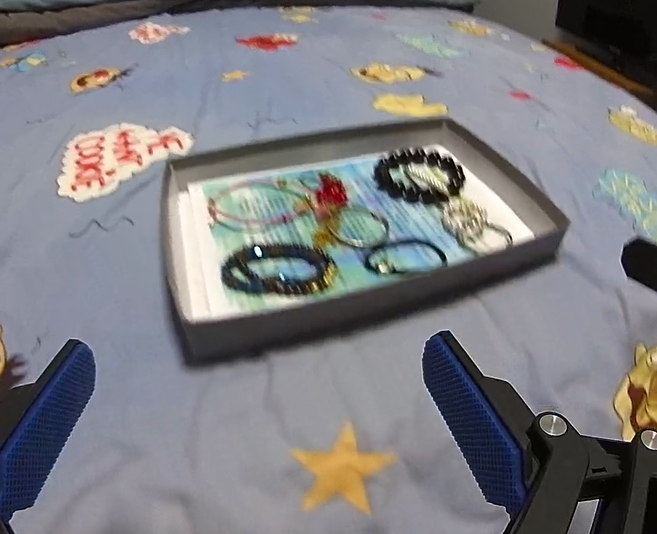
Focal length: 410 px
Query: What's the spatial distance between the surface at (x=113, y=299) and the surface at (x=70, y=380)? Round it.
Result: Close to 19 cm.
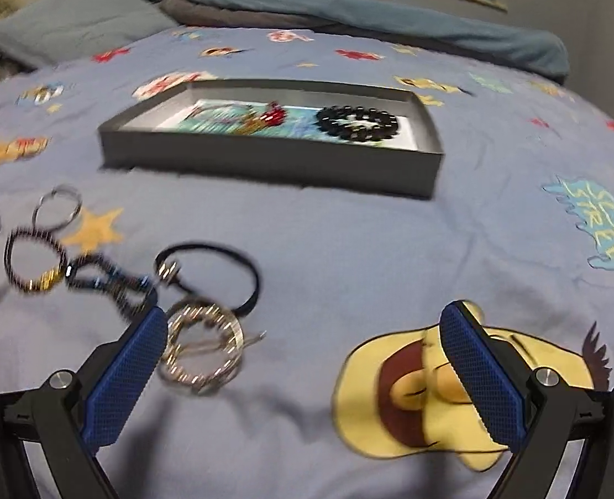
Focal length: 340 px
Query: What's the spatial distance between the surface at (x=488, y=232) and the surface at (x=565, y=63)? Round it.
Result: Close to 123 cm.
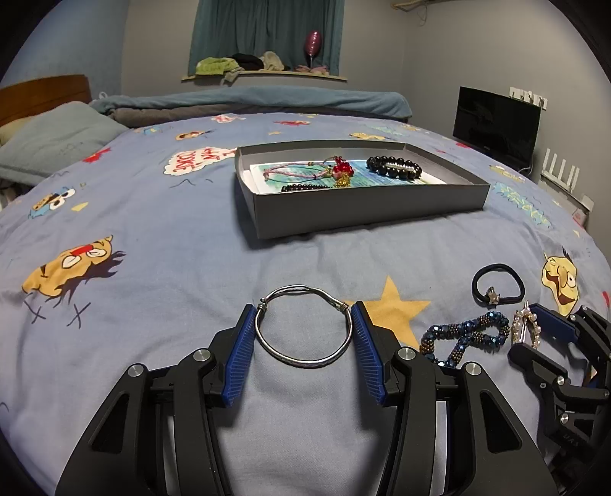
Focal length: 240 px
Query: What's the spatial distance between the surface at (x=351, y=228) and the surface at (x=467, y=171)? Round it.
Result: Close to 23 cm.
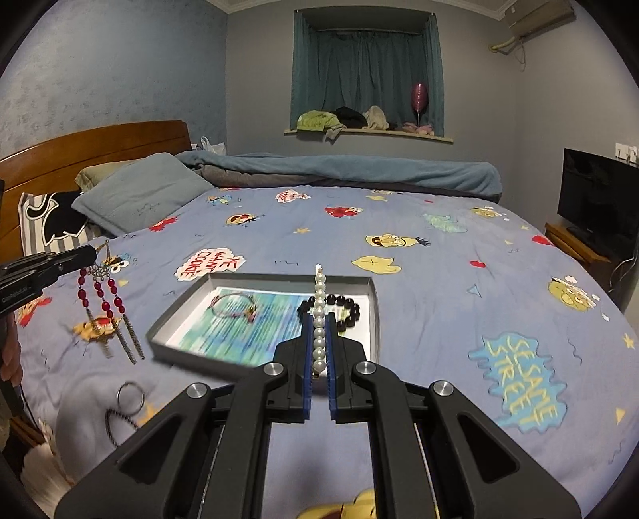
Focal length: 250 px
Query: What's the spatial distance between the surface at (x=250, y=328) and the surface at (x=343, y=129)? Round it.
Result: Close to 219 cm.
